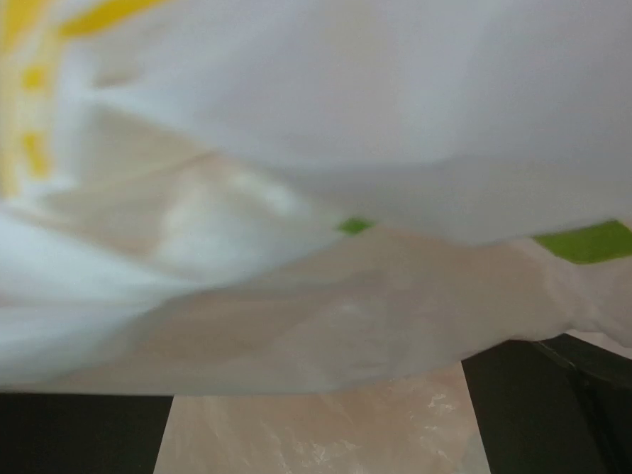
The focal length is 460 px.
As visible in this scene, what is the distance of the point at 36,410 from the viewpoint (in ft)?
0.235

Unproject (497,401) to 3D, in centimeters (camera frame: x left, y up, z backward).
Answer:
(-4.5, -4.1, -11.2)

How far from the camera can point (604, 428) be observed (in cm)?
6.9

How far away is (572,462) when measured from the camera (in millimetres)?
78

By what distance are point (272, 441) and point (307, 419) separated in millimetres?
21

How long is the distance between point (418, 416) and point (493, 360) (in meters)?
0.110

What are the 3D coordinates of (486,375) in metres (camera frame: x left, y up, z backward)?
(-0.045, -0.036, -0.119)

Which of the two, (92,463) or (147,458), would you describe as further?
(147,458)

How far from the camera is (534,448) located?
9.2 centimetres

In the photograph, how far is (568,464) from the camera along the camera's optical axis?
7.9 centimetres

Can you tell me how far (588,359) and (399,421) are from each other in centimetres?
14.6

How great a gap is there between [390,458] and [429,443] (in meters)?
0.020

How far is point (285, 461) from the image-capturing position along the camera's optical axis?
21.9cm

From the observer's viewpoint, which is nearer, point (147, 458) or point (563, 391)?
point (563, 391)

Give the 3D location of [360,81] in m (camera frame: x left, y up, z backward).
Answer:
(-0.016, 0.056, -0.165)

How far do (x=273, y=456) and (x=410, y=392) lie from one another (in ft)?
0.240

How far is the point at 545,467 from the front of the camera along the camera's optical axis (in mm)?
88

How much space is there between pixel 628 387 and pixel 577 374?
1.2cm

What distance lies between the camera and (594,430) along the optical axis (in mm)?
71

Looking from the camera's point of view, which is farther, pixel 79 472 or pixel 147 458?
pixel 147 458

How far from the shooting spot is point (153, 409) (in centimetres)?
11.8
